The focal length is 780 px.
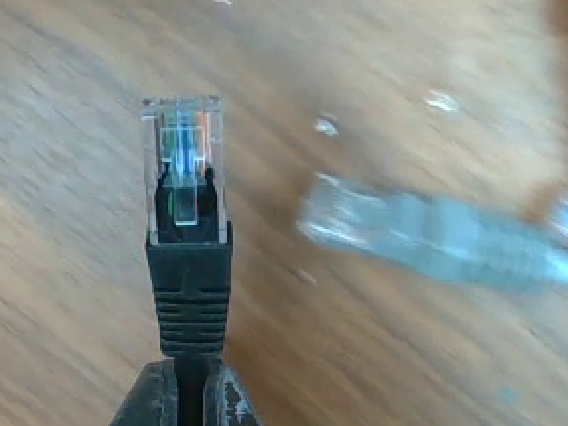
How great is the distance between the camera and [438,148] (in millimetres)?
156

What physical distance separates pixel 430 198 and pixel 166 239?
62 mm

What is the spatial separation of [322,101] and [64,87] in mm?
53

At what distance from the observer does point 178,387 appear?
0.419ft

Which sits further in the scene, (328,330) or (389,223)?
(328,330)

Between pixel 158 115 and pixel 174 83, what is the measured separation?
49 millimetres

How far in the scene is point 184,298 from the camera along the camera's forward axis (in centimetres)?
12.1

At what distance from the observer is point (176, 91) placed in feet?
0.518

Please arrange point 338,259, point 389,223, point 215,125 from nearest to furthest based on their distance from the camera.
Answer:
point 215,125 < point 389,223 < point 338,259

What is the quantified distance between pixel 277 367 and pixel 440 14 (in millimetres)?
76

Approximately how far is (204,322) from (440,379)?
60mm

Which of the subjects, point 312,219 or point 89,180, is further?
point 89,180

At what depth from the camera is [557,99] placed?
0.154 meters

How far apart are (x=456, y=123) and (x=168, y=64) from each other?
58 mm

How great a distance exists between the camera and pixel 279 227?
0.523 ft

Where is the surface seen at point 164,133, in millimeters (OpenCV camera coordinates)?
(-17, -11, 111)

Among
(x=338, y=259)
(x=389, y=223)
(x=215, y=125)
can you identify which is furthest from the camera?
(x=338, y=259)

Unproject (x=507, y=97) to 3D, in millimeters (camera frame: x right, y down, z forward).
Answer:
(42, -21, 154)

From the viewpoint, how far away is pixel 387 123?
156 millimetres

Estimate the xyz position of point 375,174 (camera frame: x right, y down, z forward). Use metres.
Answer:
(0.018, -0.007, 0.157)

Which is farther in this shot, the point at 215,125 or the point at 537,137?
the point at 537,137

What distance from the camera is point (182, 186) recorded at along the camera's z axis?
113 mm

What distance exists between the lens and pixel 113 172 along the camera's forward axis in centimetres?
16.0
